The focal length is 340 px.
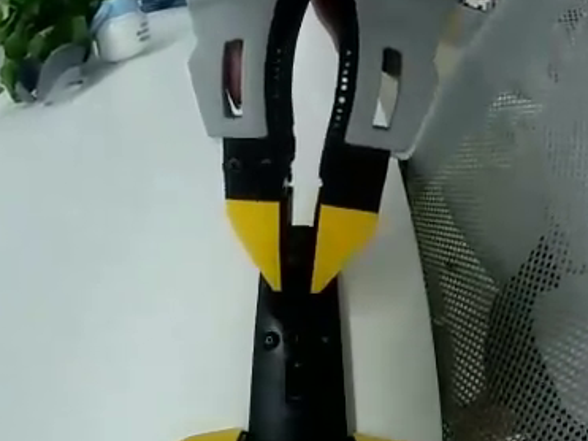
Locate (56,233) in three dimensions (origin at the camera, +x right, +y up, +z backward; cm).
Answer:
(-18.2, -0.4, -21.0)

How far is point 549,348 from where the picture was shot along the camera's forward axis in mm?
123

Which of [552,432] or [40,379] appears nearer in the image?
[552,432]

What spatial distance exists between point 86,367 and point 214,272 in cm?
9.1

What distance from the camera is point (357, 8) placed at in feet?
0.291

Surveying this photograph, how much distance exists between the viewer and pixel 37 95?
0.405m

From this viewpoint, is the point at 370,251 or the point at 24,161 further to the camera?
the point at 24,161

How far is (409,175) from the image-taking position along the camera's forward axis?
251mm

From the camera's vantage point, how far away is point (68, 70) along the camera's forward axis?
0.411 metres

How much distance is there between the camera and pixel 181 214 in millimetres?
218

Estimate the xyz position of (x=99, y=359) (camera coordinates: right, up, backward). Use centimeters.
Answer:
(-10.3, -6.9, -14.3)

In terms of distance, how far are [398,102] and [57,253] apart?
231 mm

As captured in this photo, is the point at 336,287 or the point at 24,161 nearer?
the point at 336,287

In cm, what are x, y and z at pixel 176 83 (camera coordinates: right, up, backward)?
(-15.7, 18.9, -40.7)

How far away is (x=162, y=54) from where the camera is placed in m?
0.535

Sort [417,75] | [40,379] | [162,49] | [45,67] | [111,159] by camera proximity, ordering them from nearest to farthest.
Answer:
[417,75] < [40,379] < [111,159] < [45,67] < [162,49]

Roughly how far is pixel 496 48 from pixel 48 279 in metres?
0.348

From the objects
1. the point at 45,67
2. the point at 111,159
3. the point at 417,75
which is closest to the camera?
the point at 417,75

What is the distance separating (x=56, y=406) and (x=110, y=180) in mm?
188

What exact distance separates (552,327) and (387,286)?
0.094 metres

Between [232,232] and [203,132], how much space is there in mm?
139

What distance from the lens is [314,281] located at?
143 millimetres

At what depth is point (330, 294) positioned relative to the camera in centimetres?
15.5
